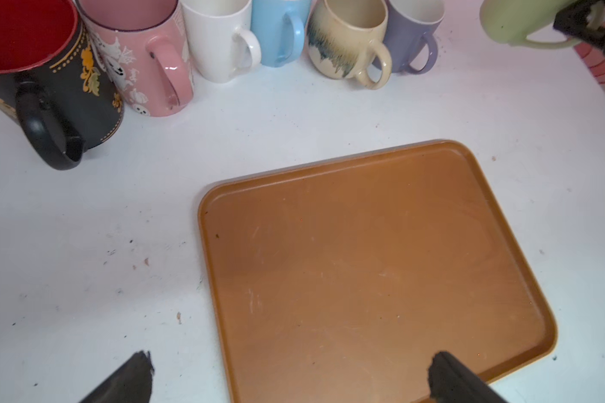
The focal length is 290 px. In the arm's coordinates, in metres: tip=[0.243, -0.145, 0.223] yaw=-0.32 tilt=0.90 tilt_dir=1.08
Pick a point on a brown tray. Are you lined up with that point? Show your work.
Brown tray: at (367, 265)
Spot straight below the gripper: (248, 351)
Gap right in the image: about 0.132 m
Gap up in the image: about 0.084 m
Image right, in the arm's axes = (cos(yaw), sin(yaw)) = (cos(-0.32), sin(-0.32)) = (0.949, -0.315)
Image up, in the arm's axes = (-sin(yaw), cos(yaw)) = (0.315, 0.949)
Move = gap right * image right + gap up * image up = 0.132 * (0.949, -0.315) + 0.084 * (0.315, 0.949) = (0.152, 0.038) m
Target = tip + move = (0.243, -0.145) + (0.152, 0.038) = (0.395, -0.107) m
Distance to move = sqrt(0.152^2 + 0.038^2) = 0.157 m
Lined up (within 0.02 m)? 0.157 >= 0.02, so no
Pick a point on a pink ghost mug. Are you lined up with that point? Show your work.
Pink ghost mug: at (141, 40)
Spot straight below the gripper: (248, 351)
Gap right in the image: about -0.112 m
Gap up in the image: about 0.236 m
Image right, in the arm's axes = (cos(yaw), sin(yaw)) = (cos(-0.32), sin(-0.32)) = (0.949, -0.315)
Image up, in the arm's axes = (-sin(yaw), cos(yaw)) = (0.315, 0.949)
Move = gap right * image right + gap up * image up = -0.112 * (0.949, -0.315) + 0.236 * (0.315, 0.949) = (-0.032, 0.259) m
Target = tip + move = (0.243, -0.145) + (-0.032, 0.259) = (0.211, 0.114) m
Distance to move = sqrt((-0.032)^2 + 0.259^2) = 0.261 m
Lined up (within 0.02 m)? 0.261 >= 0.02, so no
